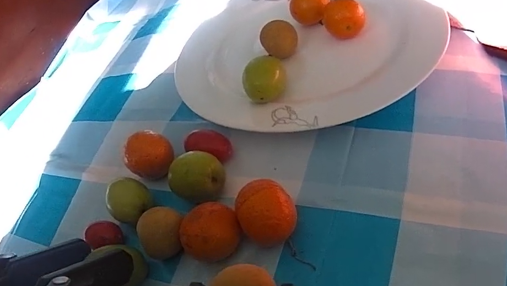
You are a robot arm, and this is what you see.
If the small orange fruit located at <209, 227> marks the destination, how far should the plate located at <338, 80> travel left/right, up/down and forward/back as the camera sees it? Report lengths in cm.
7.7 centimeters left, 8.9 centimeters down and 4.9 centimeters back
Does the small orange fruit located at <209, 227> exceed the width that fits between gripper fingers opened to 2 centimeters? (yes/no)
yes
